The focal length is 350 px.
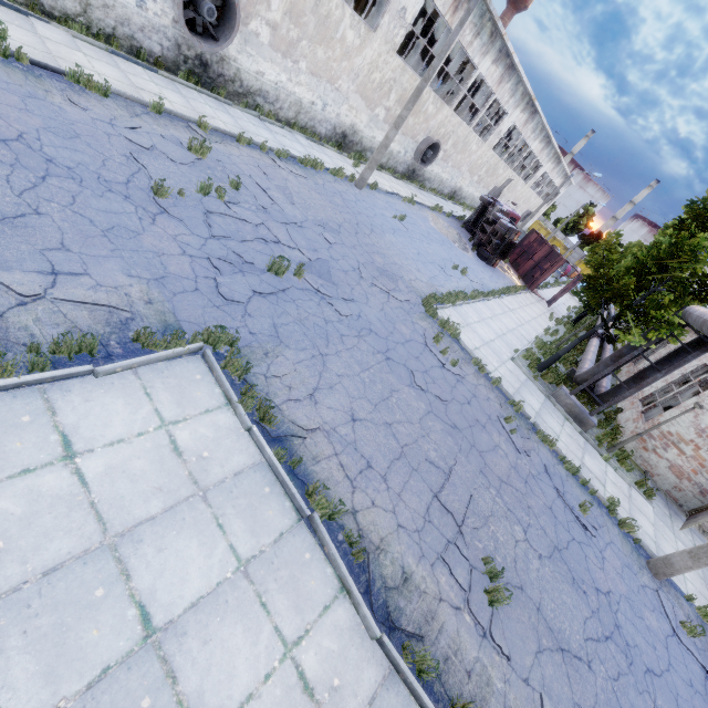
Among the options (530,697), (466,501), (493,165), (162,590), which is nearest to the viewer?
(162,590)

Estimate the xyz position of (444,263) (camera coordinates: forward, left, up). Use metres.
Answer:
(18.14, -4.62, 4.62)

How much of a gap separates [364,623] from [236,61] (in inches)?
742

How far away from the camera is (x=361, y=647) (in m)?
4.27

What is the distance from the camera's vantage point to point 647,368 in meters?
12.7

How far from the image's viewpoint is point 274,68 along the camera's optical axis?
50.8 feet

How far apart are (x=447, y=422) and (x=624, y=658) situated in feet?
17.7

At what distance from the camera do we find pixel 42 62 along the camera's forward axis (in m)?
8.43

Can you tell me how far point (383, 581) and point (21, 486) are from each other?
14.4 ft

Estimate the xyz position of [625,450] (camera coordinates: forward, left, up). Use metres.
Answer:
(14.12, -10.83, -3.86)

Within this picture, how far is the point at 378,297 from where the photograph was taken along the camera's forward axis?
36.2ft

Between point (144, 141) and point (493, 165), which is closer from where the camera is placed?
point (144, 141)

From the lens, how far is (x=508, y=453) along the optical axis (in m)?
9.34

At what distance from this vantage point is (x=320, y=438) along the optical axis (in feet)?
19.7

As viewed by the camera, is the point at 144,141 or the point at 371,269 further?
the point at 371,269

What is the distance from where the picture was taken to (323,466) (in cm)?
567

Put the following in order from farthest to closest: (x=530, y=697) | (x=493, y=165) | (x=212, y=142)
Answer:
(x=493, y=165), (x=212, y=142), (x=530, y=697)

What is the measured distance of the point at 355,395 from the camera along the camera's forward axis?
23.9 feet

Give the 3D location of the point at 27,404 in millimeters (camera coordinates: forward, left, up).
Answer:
(3928, 3627, -558)

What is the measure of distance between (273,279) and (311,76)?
1425cm

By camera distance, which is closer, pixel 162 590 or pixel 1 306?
pixel 162 590

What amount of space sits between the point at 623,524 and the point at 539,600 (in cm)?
567

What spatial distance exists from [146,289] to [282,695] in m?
5.82
